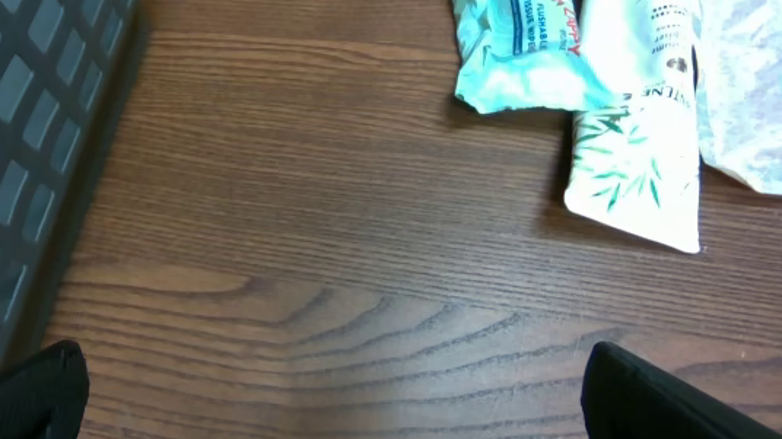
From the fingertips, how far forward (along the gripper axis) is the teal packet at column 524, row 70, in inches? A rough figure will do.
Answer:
7
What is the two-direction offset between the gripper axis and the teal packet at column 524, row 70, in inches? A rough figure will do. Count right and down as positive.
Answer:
(4, -1)
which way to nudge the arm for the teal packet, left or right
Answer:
right
